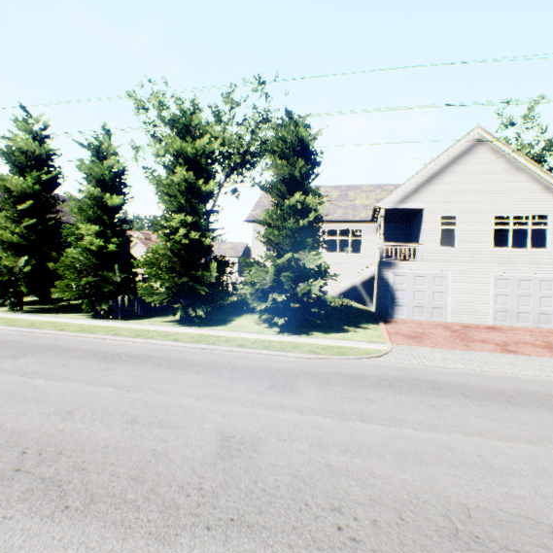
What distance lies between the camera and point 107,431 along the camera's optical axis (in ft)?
16.7

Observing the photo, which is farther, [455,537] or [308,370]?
[308,370]

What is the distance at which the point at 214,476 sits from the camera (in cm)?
402

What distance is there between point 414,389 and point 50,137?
2514 centimetres

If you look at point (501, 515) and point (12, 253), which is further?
point (12, 253)

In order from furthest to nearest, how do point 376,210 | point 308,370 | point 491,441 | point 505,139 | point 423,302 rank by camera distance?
point 505,139 > point 376,210 > point 423,302 > point 308,370 > point 491,441

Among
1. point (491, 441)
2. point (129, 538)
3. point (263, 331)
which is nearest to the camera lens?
point (129, 538)

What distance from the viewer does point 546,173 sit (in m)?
16.3

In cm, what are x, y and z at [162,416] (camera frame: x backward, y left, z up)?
(-567, 204, -251)

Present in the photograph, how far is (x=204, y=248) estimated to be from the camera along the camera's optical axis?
1606 centimetres

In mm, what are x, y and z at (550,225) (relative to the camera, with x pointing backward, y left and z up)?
(-16630, -15158, 2797)

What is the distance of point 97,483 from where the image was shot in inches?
151

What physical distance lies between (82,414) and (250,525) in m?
3.99

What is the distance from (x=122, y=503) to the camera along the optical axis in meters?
3.52

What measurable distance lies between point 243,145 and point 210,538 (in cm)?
3702

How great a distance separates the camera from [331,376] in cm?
838

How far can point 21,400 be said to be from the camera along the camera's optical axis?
20.3 ft

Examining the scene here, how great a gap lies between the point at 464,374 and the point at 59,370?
36.2 ft

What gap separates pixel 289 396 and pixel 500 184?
59.4 ft

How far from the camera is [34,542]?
2.98m

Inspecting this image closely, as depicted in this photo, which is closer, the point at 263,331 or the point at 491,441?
the point at 491,441

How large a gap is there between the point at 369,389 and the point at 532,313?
1527cm

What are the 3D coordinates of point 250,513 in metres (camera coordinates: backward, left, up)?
(-3.41, 0.28, -2.58)
